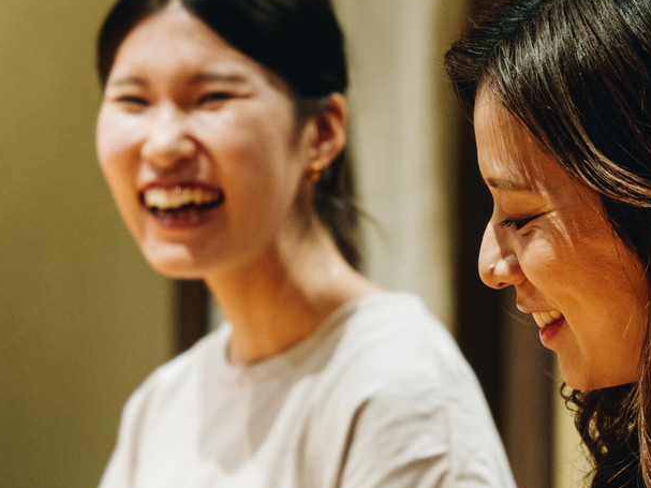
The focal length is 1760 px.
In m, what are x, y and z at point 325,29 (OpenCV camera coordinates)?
(0.00, -0.29, 2.44)

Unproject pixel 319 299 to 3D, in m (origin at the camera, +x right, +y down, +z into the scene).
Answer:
(-0.01, 0.08, 2.40)

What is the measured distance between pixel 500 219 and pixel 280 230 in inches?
31.0

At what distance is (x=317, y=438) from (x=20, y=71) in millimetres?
2990

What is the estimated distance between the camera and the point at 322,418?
2.25 metres

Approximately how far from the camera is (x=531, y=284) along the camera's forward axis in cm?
162

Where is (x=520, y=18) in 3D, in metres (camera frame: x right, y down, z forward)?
(0.18, -0.21, 1.67)

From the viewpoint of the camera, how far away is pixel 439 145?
369 cm

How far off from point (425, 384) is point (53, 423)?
284 cm

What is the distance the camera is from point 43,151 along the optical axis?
495 cm

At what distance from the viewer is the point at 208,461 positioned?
244cm

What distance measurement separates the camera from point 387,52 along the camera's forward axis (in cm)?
375

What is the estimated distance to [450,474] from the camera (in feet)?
7.00

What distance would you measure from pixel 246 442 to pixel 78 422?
2482 mm

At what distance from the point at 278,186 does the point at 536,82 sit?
830mm

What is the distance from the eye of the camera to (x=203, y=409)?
2519mm

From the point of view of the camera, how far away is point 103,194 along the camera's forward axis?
15.5 feet
